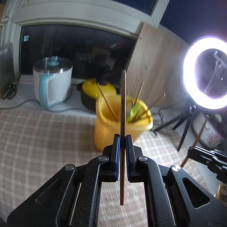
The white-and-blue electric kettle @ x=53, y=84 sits 326 mm from the camera.
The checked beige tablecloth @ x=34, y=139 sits 262 mm from the camera.
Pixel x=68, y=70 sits 351 mm from the camera.
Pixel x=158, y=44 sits 402 mm from the camera.
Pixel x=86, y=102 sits 408 mm from the camera.
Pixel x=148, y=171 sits 64 mm from the camera.
